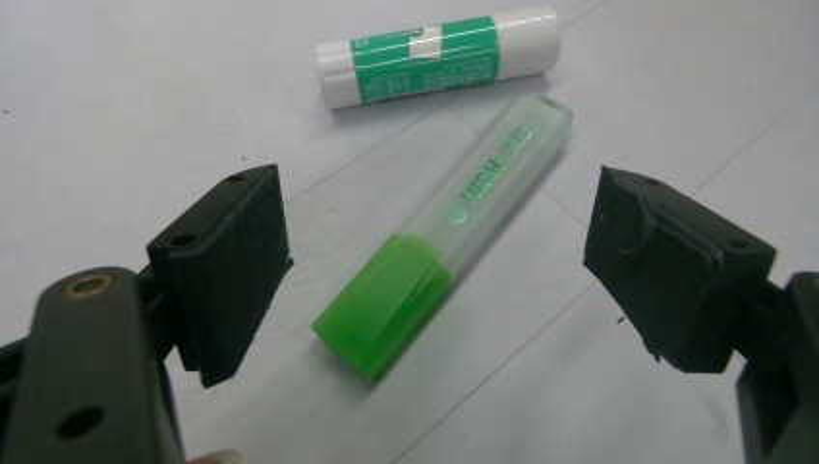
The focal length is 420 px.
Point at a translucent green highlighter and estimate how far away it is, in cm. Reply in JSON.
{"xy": [373, 318], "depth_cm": 12.1}
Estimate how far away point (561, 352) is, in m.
0.127
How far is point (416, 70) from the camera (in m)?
0.162
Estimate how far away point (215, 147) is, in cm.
17.3
